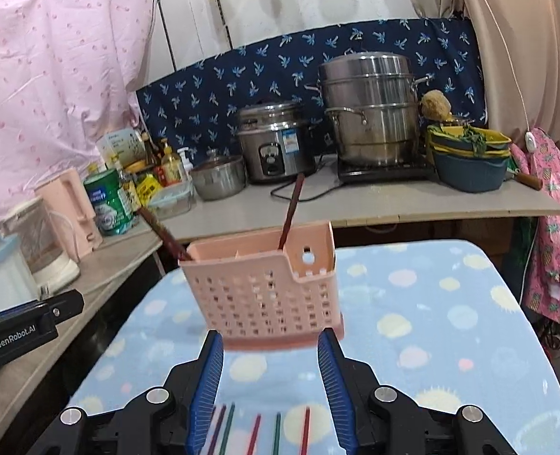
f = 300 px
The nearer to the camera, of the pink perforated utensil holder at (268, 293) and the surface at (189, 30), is the pink perforated utensil holder at (268, 293).
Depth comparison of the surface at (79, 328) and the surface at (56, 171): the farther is the surface at (56, 171).
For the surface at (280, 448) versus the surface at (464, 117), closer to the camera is the surface at (280, 448).
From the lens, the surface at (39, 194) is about 61.6cm away.
